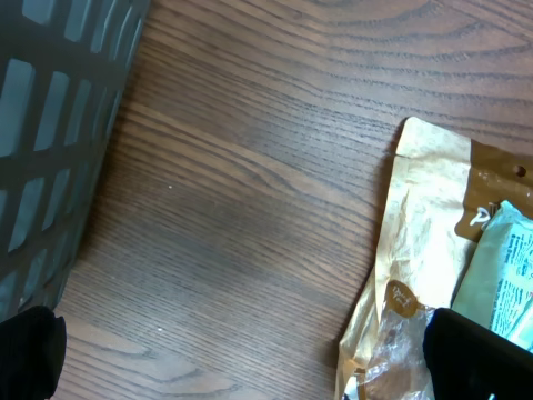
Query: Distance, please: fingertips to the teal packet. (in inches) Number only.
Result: 7.3
